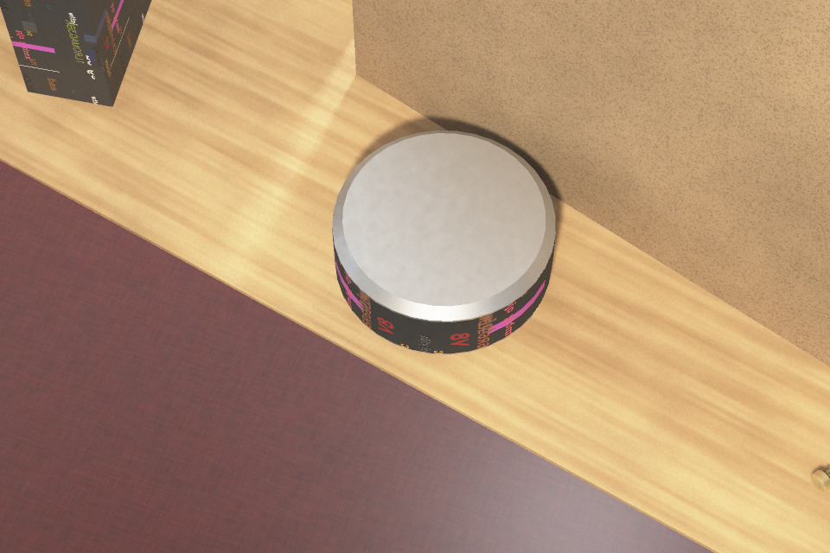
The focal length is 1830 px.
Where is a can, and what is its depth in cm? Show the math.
Location: (443, 242)
Endpoints: (443, 130), (443, 353)
Span in pixels = 353 − 130 = 223 px
True span ≈ 8.7 cm
Depth = focal length × true span ÷ span in pixels = 1830 × 8.7 ÷ 223 = 71.4 cm
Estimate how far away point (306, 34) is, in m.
0.779
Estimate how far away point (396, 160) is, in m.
0.705
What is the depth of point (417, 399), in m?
1.725
